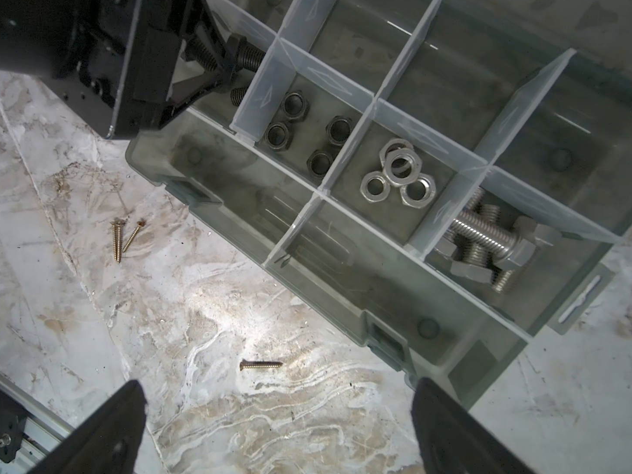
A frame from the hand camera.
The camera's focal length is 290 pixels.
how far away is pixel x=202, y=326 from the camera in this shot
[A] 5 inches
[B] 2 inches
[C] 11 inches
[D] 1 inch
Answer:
[C]
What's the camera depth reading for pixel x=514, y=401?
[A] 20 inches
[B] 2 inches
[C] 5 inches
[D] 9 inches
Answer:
[D]
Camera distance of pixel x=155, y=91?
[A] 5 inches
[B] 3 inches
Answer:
[A]
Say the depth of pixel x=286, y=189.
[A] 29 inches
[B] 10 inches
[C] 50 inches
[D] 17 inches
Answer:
[B]
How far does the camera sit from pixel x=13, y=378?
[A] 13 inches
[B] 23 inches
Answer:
[A]
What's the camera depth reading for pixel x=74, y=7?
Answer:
4 inches
